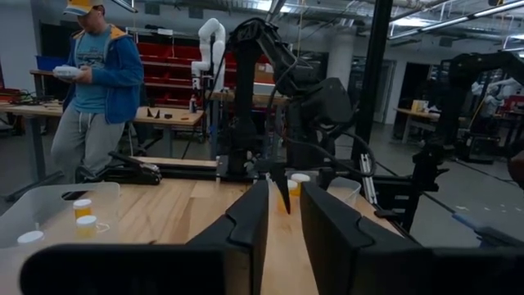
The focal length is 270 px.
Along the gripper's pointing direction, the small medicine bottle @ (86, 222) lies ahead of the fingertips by 9.4 in.
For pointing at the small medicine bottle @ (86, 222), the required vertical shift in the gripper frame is down.
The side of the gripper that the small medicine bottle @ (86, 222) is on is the left.
